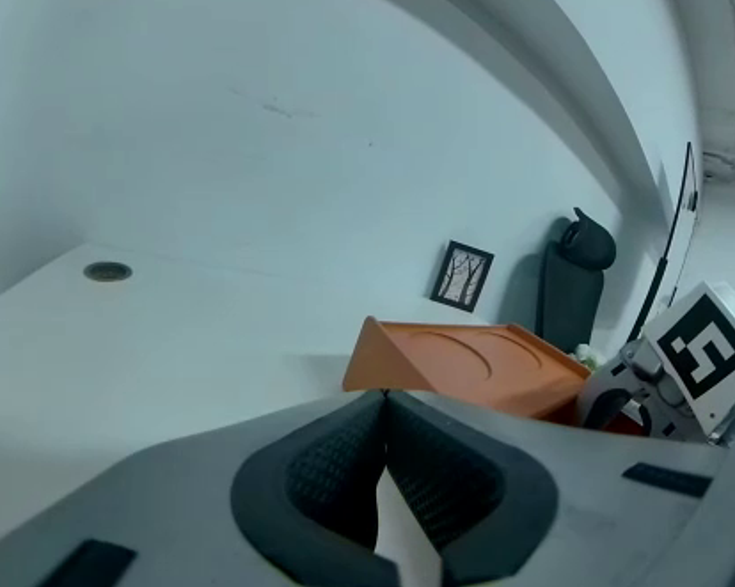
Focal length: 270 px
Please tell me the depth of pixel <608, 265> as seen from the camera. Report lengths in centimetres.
about 102.5 cm

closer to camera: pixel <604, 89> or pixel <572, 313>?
pixel <604, 89>

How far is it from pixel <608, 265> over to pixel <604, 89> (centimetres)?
about 81.6 cm

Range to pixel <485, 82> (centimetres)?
about 59.1 cm

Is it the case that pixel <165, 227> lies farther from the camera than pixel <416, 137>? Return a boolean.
false

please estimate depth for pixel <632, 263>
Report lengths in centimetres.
about 164.0 cm

